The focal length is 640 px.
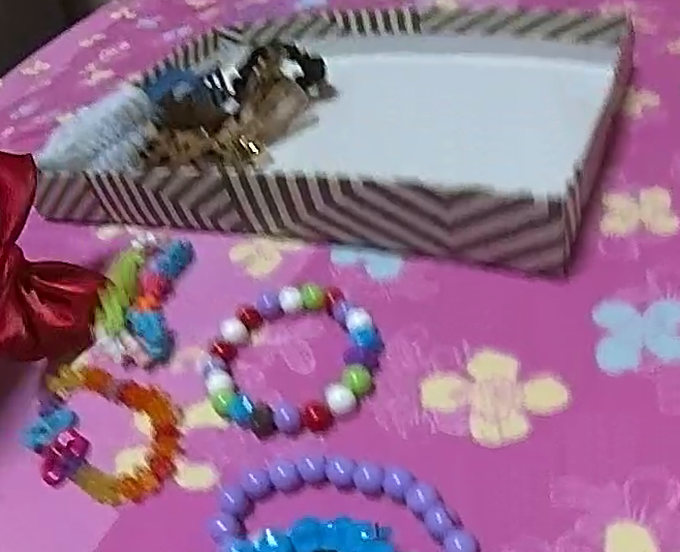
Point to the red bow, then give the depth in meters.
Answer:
(4,250), 0.250 meters

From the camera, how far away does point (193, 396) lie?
0.226 metres

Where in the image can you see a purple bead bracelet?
[376, 498]

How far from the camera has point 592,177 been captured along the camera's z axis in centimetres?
25.4

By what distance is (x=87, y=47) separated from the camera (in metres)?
0.781

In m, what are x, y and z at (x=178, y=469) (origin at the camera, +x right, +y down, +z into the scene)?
(-0.055, 0.064, 0.200)

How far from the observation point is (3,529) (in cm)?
19.7

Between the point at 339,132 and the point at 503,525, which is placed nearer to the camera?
the point at 503,525

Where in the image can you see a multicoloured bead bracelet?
(299, 364)

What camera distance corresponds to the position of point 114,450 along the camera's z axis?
0.215 m

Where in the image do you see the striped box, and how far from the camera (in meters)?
[387,209], 0.246 meters

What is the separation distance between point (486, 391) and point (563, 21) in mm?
283

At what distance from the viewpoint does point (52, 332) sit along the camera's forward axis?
0.826 ft

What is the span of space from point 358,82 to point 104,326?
0.243 m

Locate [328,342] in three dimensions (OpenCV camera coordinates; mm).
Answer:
(-4, 24, 231)

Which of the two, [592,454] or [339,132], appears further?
[339,132]

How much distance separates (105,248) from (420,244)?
0.180 meters

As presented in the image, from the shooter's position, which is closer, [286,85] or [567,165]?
[567,165]

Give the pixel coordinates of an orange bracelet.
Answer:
(118, 441)

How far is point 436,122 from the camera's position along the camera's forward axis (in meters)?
0.347

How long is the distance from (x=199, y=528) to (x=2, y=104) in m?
0.748

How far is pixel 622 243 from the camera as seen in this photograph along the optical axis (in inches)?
9.38
